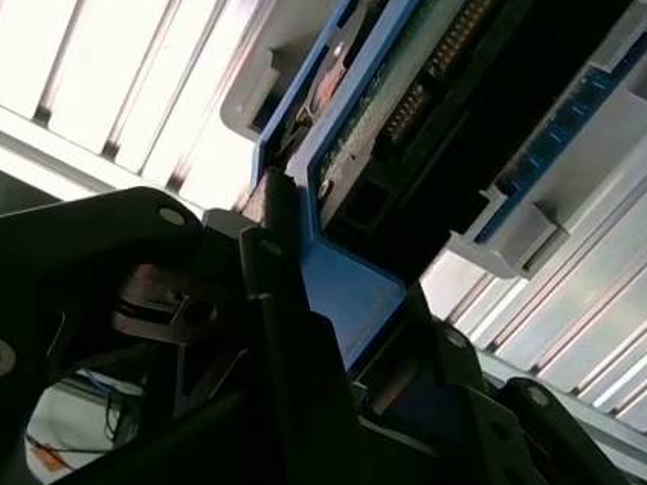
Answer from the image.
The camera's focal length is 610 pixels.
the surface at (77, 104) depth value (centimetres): 32.3
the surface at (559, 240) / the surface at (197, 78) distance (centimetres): 21.6
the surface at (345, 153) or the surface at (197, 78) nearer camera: surface at (345, 153)
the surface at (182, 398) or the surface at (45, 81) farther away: surface at (45, 81)
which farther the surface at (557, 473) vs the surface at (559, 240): surface at (559, 240)
